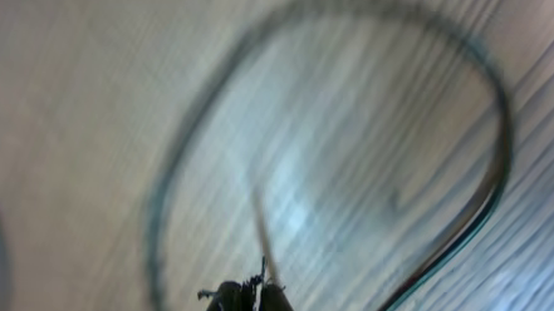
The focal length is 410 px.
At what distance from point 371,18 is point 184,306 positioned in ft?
0.633

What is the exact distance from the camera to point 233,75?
0.717 feet

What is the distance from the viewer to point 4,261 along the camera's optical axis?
26.1 centimetres

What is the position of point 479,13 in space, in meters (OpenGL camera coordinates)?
(0.095, 0.067, -0.194)

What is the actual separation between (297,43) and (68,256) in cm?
19.2

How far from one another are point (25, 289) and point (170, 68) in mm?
178

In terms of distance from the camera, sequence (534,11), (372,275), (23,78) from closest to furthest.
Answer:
(534,11) < (372,275) < (23,78)

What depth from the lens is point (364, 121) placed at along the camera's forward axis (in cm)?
21.0

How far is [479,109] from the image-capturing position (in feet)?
0.655

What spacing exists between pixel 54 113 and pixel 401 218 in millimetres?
209

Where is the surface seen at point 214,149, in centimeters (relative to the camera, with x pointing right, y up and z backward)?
(-3.5, 0.3, -22.6)

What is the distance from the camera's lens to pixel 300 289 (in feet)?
0.746

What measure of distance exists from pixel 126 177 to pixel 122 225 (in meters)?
0.030

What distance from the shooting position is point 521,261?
0.674 ft

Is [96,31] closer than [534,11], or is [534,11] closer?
[534,11]

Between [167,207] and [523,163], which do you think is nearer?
[523,163]

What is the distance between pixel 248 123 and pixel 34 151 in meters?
0.139

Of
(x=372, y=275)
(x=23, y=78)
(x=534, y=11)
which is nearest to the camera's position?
(x=534, y=11)

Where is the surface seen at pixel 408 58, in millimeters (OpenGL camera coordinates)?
(64, 48, -202)

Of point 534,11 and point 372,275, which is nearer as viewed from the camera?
point 534,11

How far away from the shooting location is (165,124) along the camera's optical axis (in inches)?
9.02

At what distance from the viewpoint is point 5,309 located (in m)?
0.266

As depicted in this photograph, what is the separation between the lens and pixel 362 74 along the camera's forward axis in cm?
20.7
